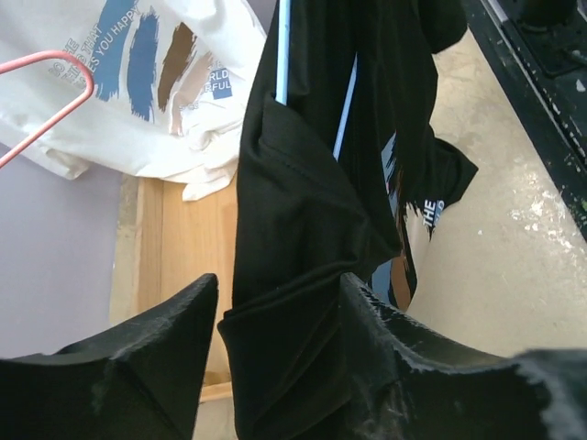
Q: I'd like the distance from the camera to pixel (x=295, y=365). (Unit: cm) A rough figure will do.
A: Close to 16 cm.
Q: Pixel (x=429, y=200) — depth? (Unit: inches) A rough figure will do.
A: I'd estimate 18 in.
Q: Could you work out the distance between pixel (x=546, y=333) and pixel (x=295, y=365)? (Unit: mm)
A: Straight line: 348 mm.
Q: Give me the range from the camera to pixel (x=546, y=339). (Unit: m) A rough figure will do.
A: Its depth is about 0.37 m.
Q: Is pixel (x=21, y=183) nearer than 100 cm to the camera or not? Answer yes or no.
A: Yes.
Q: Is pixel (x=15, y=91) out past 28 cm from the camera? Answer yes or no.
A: Yes.
